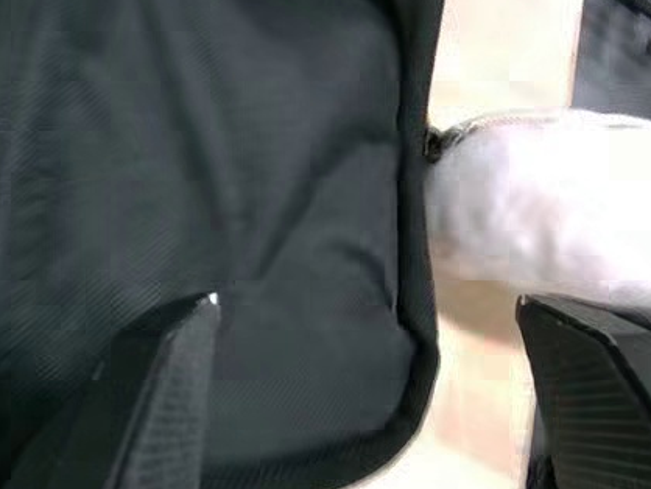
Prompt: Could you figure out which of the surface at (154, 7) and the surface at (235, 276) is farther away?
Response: Measured from the camera, the farther of the surface at (154, 7) and the surface at (235, 276) is the surface at (154, 7).

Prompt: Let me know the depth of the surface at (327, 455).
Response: Relative to the camera, the surface at (327, 455) sits at a depth of 136 mm.

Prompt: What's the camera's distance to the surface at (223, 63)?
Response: The surface at (223, 63) lies at roughly 161 mm from the camera.

